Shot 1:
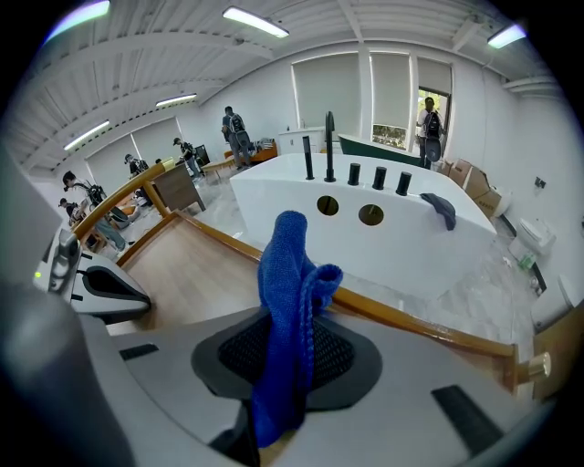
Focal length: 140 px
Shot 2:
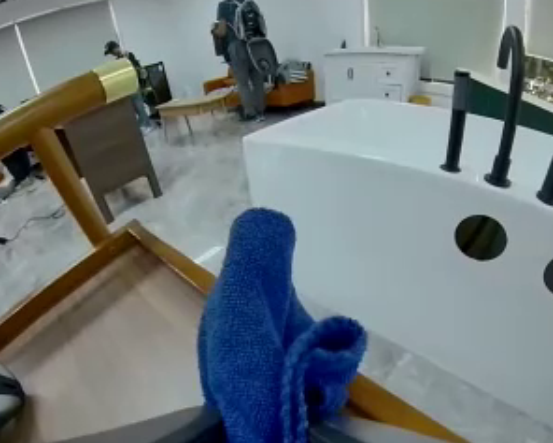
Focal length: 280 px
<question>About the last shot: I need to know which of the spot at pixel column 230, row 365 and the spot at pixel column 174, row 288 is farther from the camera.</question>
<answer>spot at pixel column 174, row 288</answer>
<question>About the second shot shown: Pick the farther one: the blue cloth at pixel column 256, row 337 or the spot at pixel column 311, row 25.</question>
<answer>spot at pixel column 311, row 25</answer>
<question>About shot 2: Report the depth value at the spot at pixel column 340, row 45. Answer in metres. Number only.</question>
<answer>3.216</answer>
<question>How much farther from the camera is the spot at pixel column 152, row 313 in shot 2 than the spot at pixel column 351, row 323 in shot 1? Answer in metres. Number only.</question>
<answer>0.088</answer>
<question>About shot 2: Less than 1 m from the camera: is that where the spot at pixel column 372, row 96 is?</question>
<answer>no</answer>
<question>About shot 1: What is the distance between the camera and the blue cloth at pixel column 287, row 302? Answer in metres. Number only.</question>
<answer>0.087</answer>
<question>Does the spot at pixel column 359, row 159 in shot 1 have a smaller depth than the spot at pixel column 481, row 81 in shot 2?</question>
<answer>yes</answer>
